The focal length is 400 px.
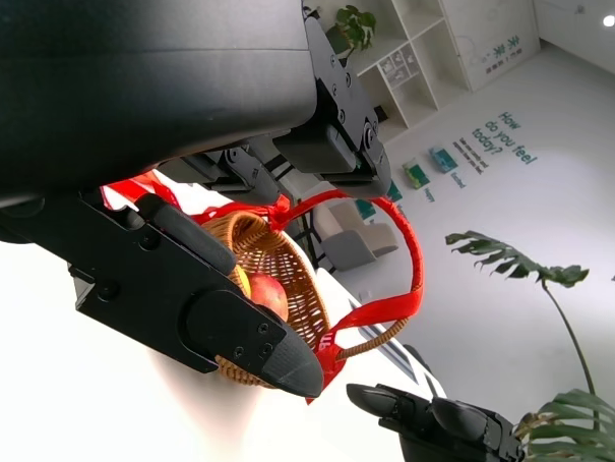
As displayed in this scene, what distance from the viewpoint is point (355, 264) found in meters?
3.022

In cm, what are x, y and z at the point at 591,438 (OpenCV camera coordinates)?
(88.5, 64.7, 124.8)

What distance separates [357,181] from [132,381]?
0.731 feet

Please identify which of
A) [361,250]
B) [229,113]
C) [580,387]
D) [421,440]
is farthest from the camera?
[361,250]

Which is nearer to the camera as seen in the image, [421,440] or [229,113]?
[229,113]

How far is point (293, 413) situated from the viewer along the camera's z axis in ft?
1.443

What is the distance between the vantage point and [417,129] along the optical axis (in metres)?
3.832

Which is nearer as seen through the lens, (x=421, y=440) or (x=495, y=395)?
(x=421, y=440)

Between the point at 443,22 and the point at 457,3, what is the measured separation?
17.3cm

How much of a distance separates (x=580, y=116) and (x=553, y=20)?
0.917 meters

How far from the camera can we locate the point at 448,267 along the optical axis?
2.969 metres

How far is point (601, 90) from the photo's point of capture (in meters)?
3.076

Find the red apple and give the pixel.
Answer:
(268, 296)

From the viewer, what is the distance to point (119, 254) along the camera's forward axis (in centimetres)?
8.3

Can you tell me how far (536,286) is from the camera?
102.12 inches

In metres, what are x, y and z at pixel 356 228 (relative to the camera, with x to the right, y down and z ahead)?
(0.381, -0.020, 3.150)

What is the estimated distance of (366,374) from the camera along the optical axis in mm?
725
